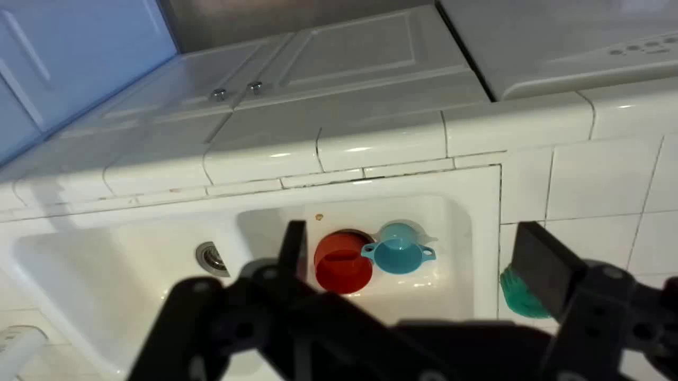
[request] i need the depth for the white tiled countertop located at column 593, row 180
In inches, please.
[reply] 18.3 inches
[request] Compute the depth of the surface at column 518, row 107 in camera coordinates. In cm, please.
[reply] 45.0 centimetres
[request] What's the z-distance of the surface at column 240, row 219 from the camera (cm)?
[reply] 63.3 centimetres
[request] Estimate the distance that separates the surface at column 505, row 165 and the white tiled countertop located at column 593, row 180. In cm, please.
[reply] 10.7 centimetres
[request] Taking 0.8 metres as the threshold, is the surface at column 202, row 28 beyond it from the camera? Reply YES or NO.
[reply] YES
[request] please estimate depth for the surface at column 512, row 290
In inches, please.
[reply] 21.5 inches
